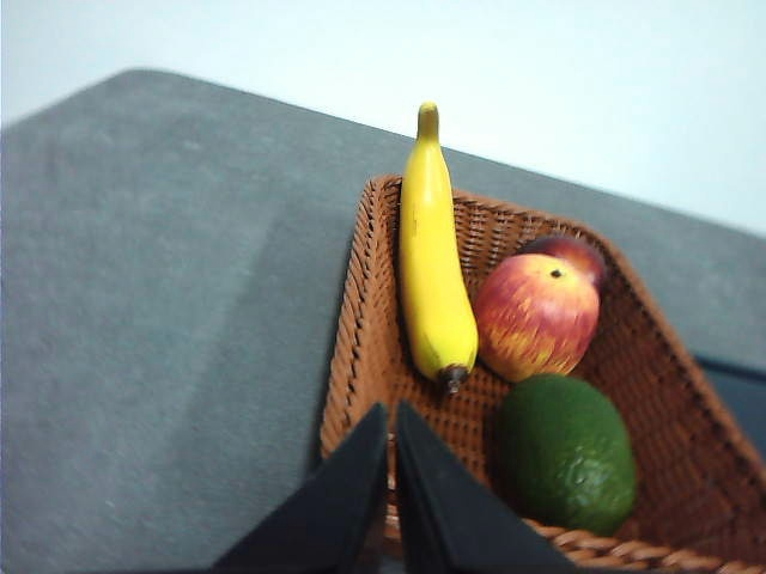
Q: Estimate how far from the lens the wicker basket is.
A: 263 mm
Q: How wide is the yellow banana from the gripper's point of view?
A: 38 mm
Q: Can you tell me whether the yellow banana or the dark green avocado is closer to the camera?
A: the dark green avocado
